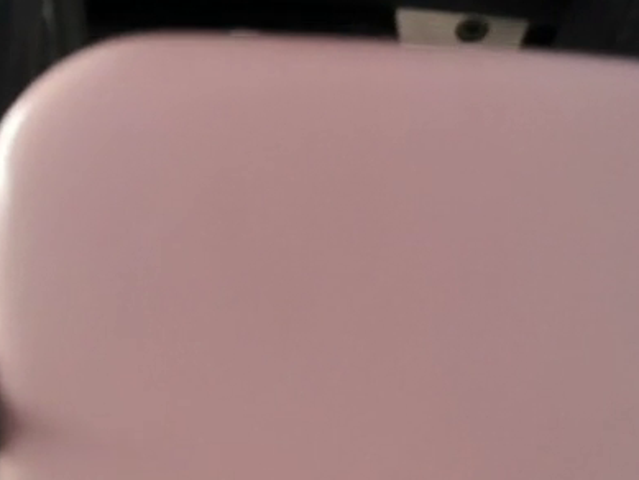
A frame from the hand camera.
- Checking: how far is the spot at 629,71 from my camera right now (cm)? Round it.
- 6 cm
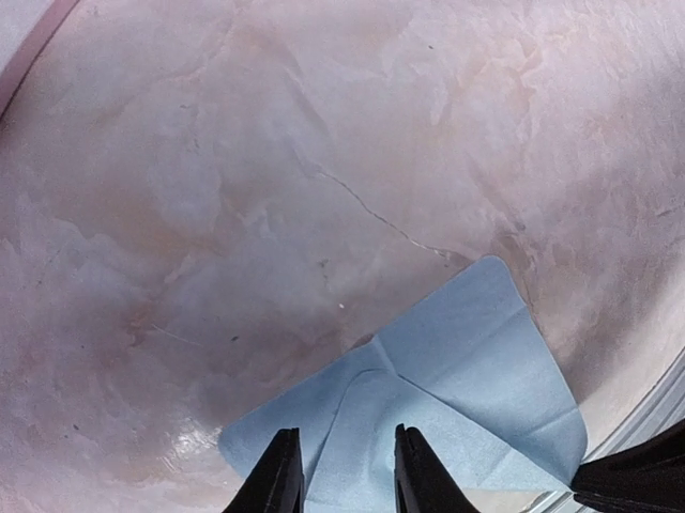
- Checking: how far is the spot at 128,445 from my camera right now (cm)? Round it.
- 11 cm
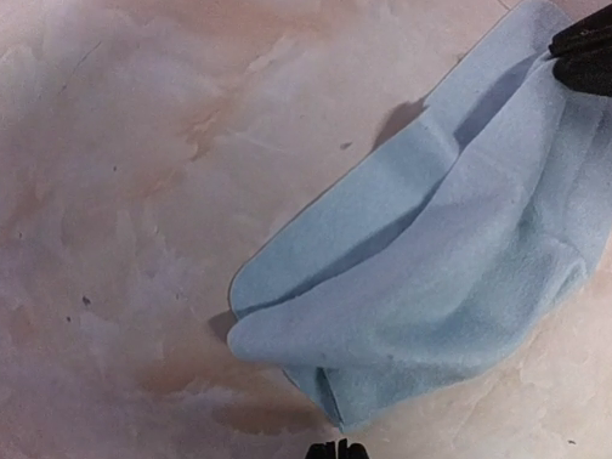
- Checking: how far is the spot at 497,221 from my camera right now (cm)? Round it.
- 10 cm
